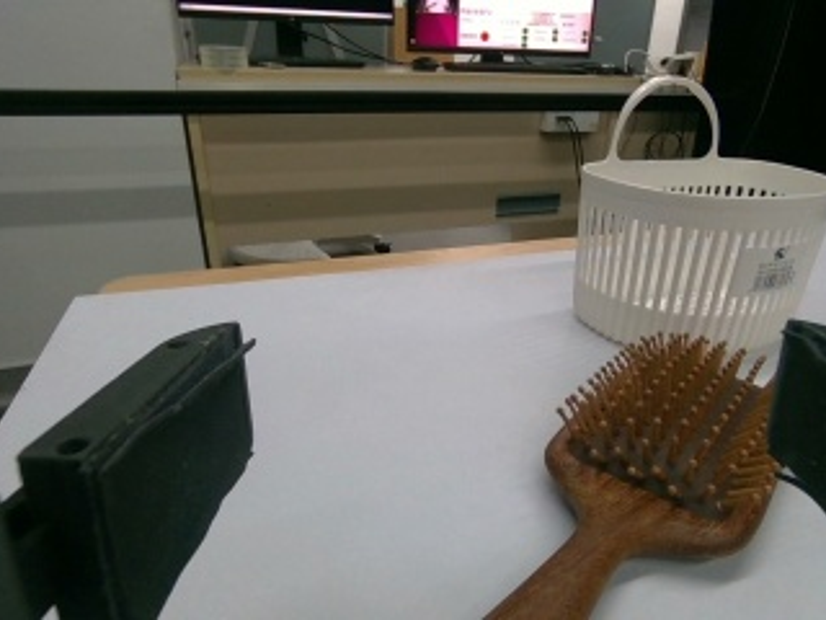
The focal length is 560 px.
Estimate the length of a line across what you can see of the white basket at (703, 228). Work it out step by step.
Actual size: about 15.6 cm
Edge pixels: (584, 166), (796, 304)
Size in pixels = sqrt((796 - 584)^2 + (304 - 166)^2) = 253 px
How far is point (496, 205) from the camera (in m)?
1.646
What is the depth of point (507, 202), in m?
1.652
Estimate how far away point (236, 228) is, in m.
1.412
